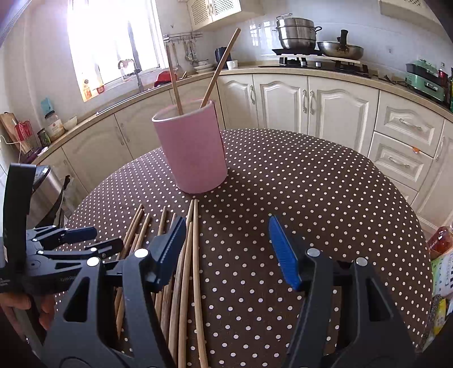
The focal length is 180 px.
How broad is the pink cup?
=> Maybe 74 millimetres.
Please tell me whether the wooden chopstick at (195, 261) or the pink cup is farther from the camera.
=> The pink cup, it's more distant.
Estimate the camera's range to the polka-dot cloth.
=> Close to 193 millimetres.
